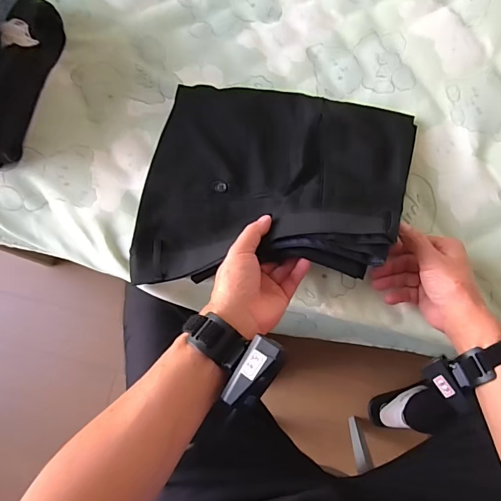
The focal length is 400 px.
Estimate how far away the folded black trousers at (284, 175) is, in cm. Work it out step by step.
Edges: (142, 190), (406, 190)
Actual size ≈ 31.6 cm
Size in the image = 406 - 142 = 264 px
Distance from the camera = focal length × actual size / size in the image = 400 × 31.6 / 264 = 47.9 cm
